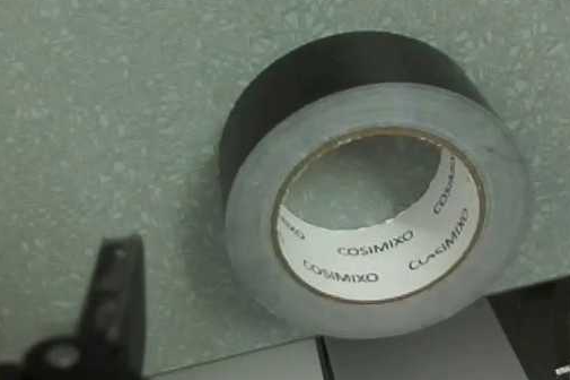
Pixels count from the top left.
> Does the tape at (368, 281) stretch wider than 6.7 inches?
no
